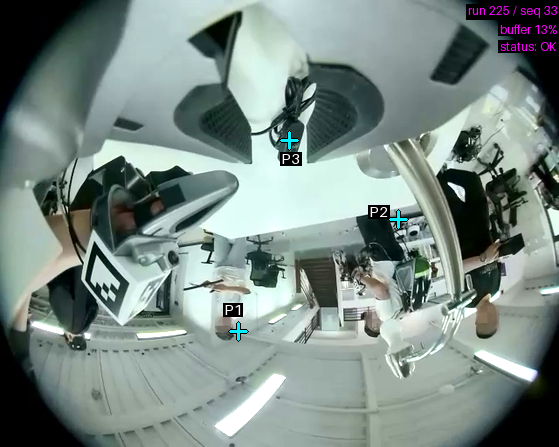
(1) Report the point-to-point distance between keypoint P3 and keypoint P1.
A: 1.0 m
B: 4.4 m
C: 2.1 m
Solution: B
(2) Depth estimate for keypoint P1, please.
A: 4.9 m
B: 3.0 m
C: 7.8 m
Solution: B
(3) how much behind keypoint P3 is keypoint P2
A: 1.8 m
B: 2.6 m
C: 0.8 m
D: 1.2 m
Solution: A
